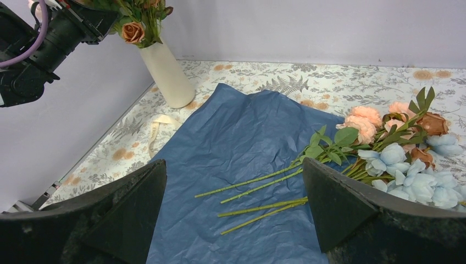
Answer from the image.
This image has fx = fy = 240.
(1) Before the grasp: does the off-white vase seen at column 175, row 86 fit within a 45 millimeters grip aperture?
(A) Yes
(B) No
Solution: B
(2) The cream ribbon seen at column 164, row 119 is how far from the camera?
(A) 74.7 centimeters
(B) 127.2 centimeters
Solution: A
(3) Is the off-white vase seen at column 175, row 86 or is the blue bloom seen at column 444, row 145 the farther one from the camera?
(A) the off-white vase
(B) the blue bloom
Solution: A
